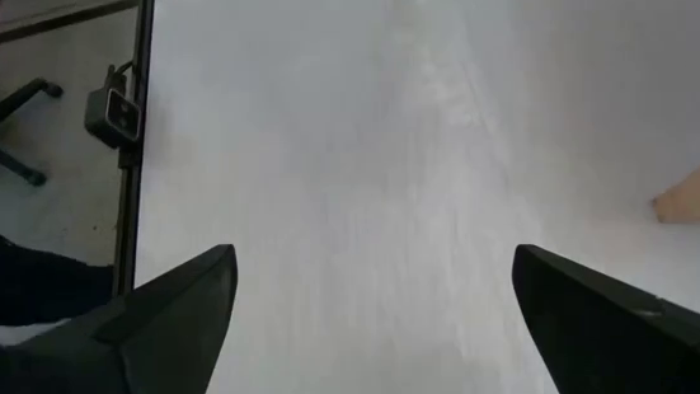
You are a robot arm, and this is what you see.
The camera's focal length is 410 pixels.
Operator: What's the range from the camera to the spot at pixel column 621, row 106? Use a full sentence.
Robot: The spot at pixel column 621, row 106 sits 36.0 cm from the camera.
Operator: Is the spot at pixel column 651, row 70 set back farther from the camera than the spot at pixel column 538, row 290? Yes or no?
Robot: yes
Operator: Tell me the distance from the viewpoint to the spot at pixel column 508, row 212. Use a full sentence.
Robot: The camera sees the spot at pixel column 508, row 212 at a depth of 34.3 cm.
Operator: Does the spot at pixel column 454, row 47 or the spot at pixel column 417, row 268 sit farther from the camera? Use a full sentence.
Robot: Of the spot at pixel column 454, row 47 and the spot at pixel column 417, row 268, the one with the larger depth is the spot at pixel column 454, row 47.
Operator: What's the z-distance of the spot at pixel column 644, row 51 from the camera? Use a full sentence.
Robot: The camera sees the spot at pixel column 644, row 51 at a depth of 37.6 cm.
